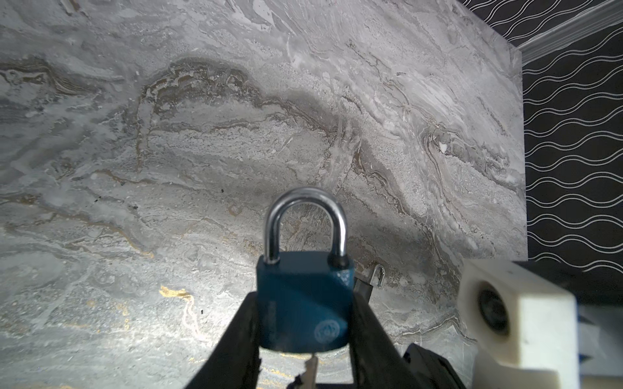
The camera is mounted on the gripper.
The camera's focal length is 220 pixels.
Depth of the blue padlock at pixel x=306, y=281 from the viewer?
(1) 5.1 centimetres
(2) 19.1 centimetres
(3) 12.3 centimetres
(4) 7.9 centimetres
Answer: 4
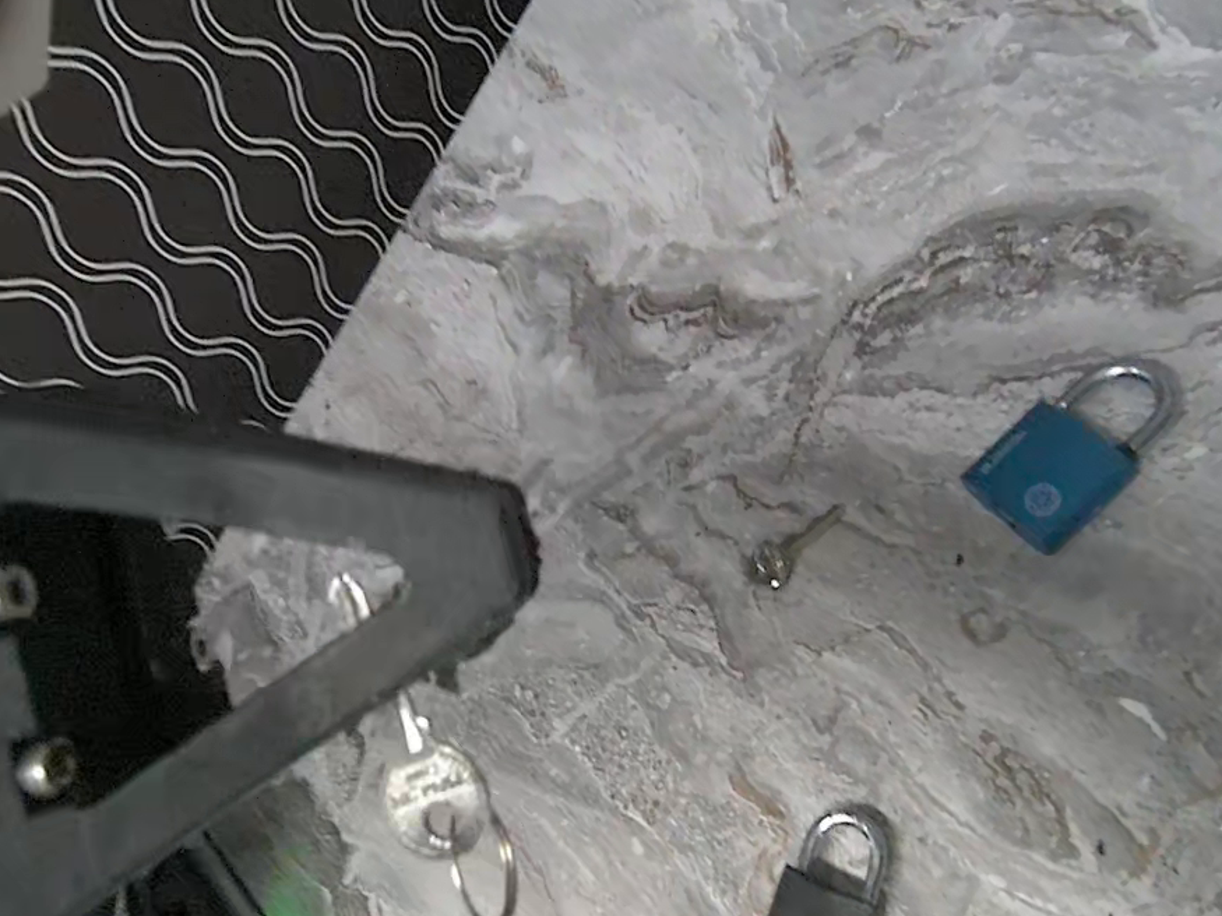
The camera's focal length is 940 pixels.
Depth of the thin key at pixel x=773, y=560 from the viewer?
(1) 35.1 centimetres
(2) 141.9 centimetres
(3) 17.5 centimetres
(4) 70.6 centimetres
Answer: 1
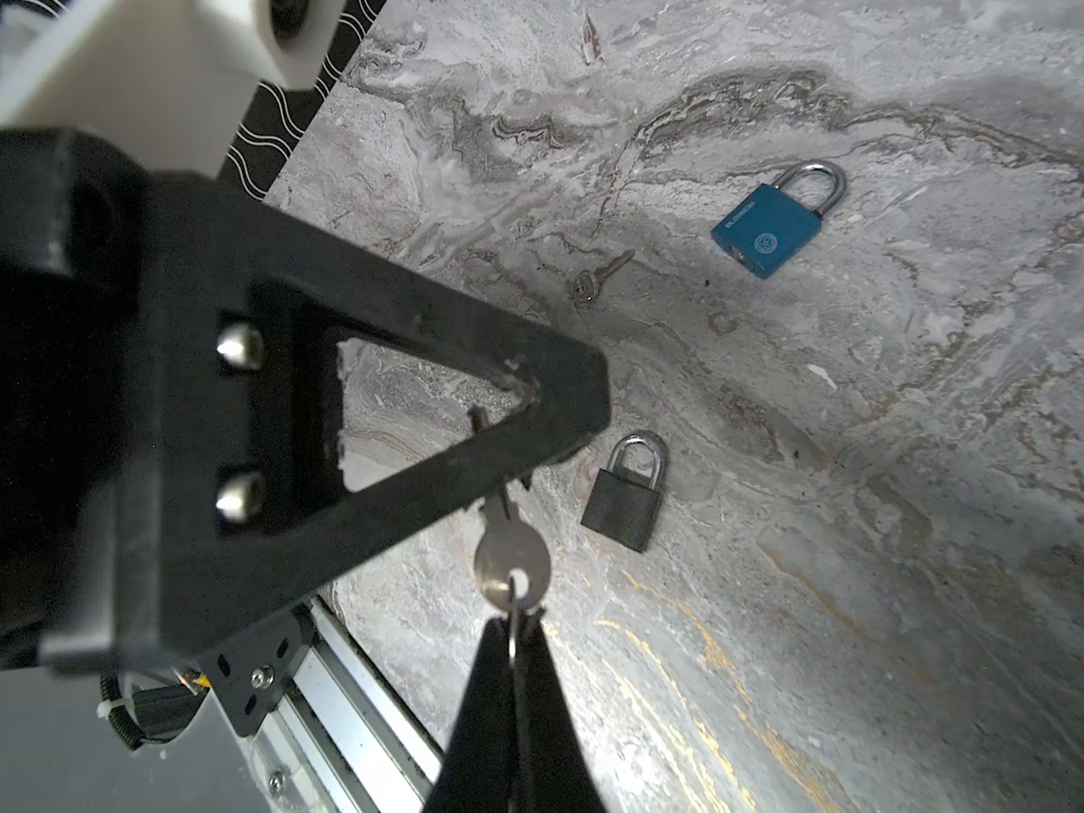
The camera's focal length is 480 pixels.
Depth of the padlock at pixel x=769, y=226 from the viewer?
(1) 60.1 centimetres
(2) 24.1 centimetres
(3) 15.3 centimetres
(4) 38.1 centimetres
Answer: 2
